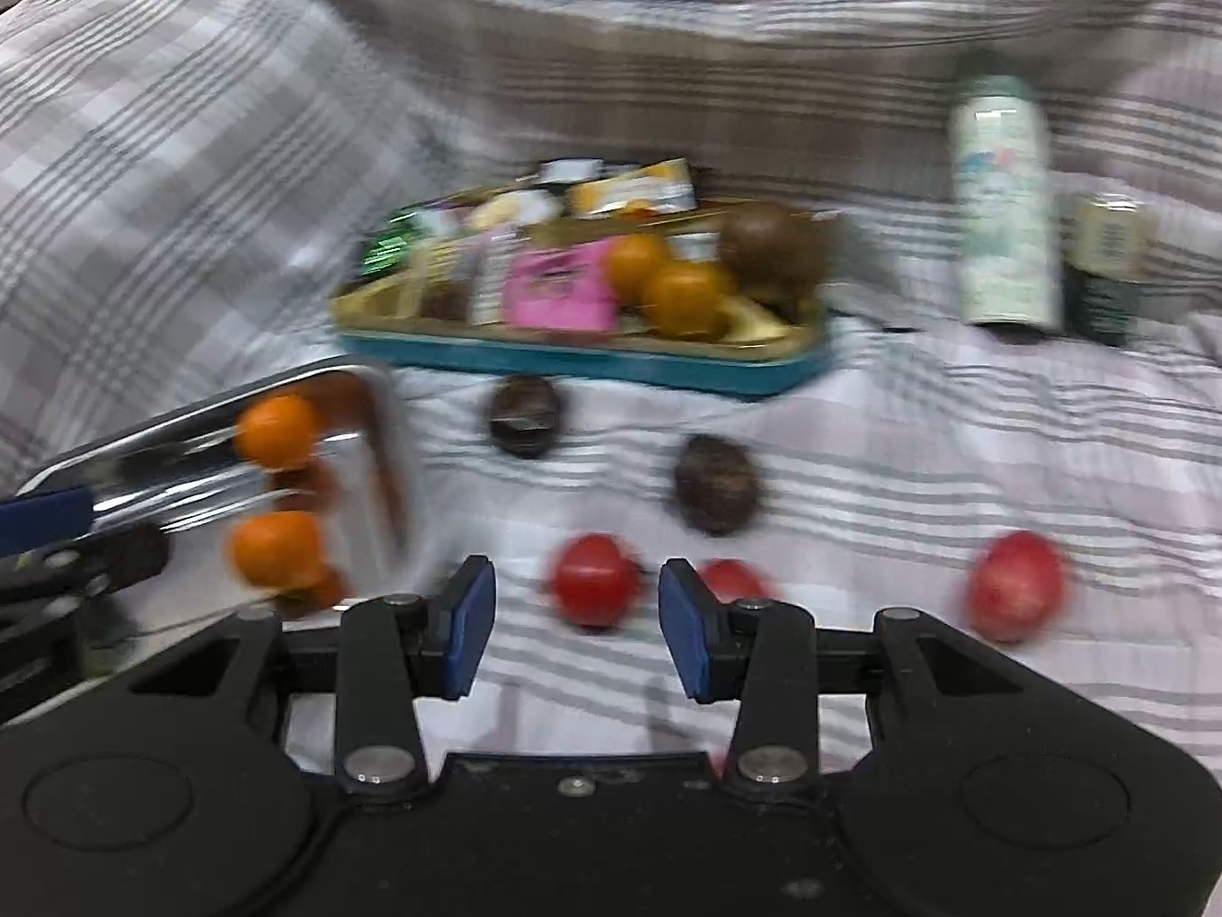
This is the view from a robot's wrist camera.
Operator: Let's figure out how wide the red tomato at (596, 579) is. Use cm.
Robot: 3.2
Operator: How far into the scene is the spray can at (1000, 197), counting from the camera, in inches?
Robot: 13.2
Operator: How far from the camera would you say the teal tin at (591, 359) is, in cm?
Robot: 34.5
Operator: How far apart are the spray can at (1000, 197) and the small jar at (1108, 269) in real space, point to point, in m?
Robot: 0.086
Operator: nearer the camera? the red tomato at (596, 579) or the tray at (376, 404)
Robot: red tomato
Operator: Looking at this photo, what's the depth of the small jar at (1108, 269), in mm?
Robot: 314
